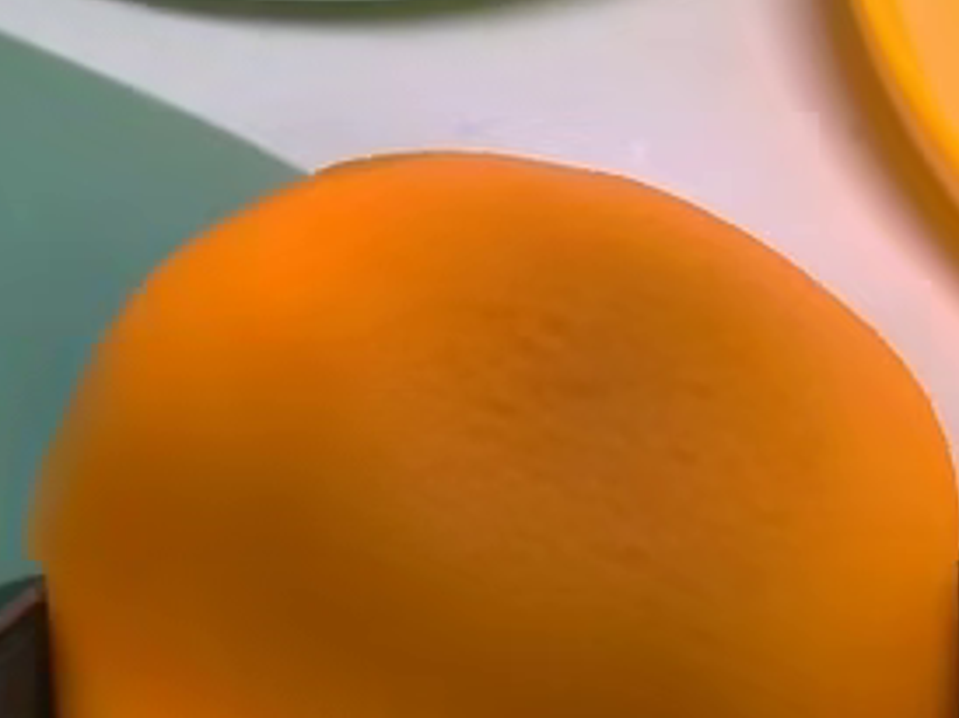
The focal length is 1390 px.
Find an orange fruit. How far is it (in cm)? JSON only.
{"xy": [498, 537], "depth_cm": 8.1}
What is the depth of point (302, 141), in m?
0.183
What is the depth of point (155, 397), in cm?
9.1
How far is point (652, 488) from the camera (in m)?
0.082
